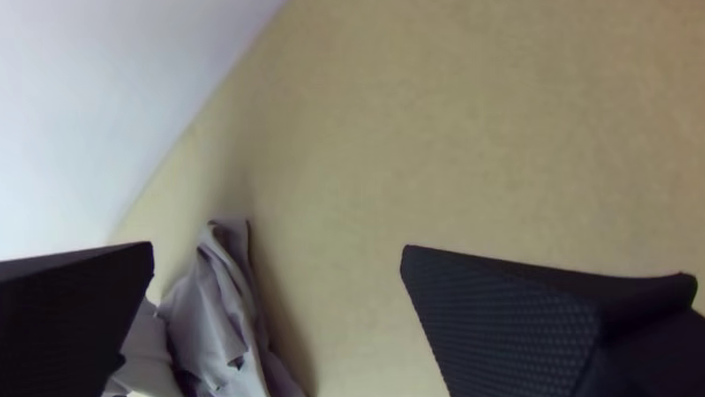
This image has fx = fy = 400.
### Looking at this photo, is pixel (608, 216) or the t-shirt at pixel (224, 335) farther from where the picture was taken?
t-shirt at pixel (224, 335)

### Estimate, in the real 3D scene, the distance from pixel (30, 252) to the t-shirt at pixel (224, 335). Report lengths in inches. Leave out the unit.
26

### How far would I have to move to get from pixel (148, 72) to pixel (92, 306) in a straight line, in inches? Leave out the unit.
16

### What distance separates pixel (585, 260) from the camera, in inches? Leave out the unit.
8

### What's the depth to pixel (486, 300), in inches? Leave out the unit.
3

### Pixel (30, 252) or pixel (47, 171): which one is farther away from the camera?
pixel (30, 252)

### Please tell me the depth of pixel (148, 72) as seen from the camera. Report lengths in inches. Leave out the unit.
16

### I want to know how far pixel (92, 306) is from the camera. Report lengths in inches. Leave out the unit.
3

